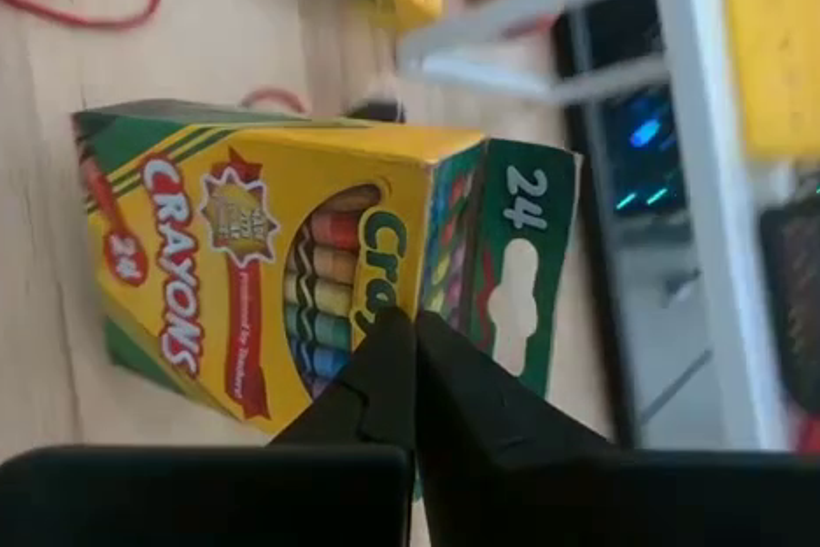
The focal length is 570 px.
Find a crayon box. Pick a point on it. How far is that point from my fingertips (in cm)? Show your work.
Where the fingertips would meet: pixel (419, 331), depth ≈ 10.9 cm
Crayon box: pixel (281, 223), depth ≈ 11.3 cm
Ahead = object depth - fingertip depth = 11.3 - 10.9 = 0.4 cm
Right of the fingertips ≈ -2.7 cm
Down from the fingertips ≈ -2.1 cm
Distance = √(ahead² + right² + down²) = √(0.4² + (-2.7)² + (-2.1)²) = 3.4 cm
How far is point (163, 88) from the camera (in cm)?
19.6
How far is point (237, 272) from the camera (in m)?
0.12
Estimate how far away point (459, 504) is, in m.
0.07
